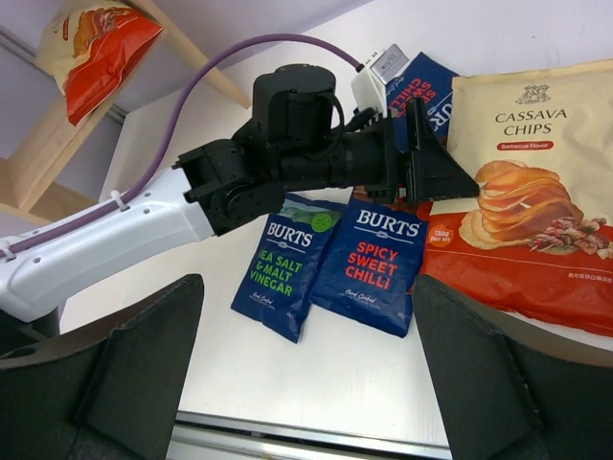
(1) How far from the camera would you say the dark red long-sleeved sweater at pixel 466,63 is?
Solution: I can't find the dark red long-sleeved sweater in this picture.
(2) Is the cream-and-red Cassava Chips bag at pixel 536,192 set back farther from the camera than the spot at 69,287?
Solution: Yep
(3) checking depth order, the spot at 117,52 or the spot at 561,293 nearer the camera?
Solution: The spot at 561,293
